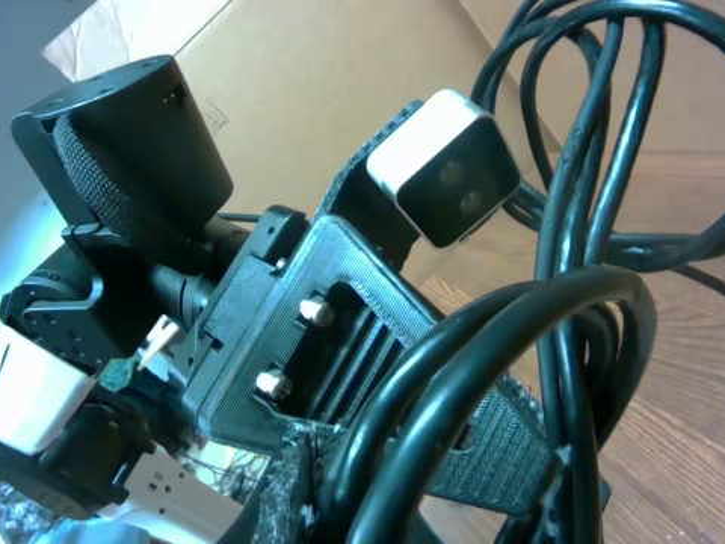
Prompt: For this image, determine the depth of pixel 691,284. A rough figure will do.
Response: About 24 inches.

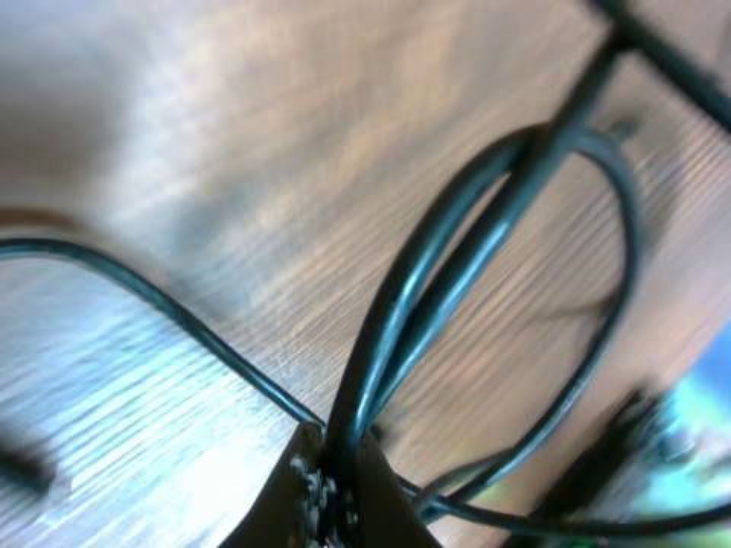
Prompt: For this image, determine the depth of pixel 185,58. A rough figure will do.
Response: About 5 inches.

